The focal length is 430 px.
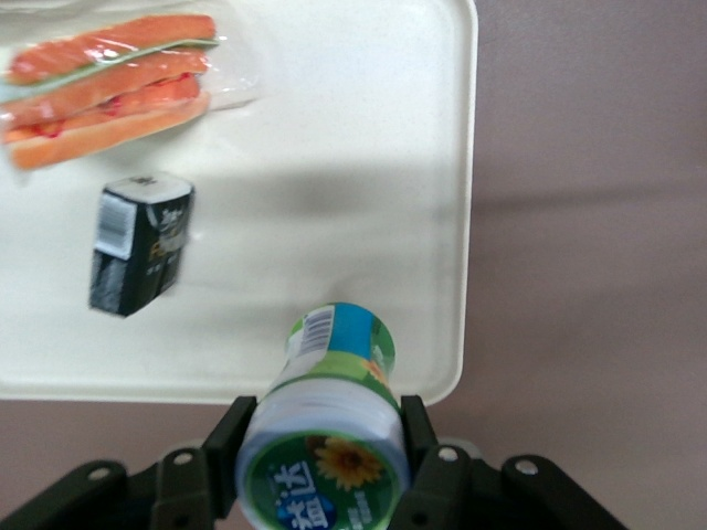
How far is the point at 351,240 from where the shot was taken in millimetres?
268

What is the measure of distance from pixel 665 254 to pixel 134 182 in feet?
1.031

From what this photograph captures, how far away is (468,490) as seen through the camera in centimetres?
9.3

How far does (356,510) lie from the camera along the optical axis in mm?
128

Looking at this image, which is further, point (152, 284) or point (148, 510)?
point (152, 284)

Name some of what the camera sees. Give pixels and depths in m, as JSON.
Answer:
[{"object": "cream tray", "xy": [365, 198], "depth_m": 0.258}, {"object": "green gum", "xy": [327, 432], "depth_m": 0.121}]

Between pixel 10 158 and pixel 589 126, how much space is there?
0.274 meters

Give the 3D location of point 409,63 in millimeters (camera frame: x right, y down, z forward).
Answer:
(28, -110, 231)

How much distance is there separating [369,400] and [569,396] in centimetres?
22.7

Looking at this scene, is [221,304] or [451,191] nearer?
[451,191]

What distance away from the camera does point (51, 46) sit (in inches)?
6.30

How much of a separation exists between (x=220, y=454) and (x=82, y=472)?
1.22 inches

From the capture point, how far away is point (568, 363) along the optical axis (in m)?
0.289

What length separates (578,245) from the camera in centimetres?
26.0

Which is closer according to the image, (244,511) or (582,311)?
(244,511)

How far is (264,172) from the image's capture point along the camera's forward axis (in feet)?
0.846

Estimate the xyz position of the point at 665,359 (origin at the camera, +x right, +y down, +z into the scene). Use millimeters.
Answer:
(206, 63, 282)

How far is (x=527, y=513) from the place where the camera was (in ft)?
0.299
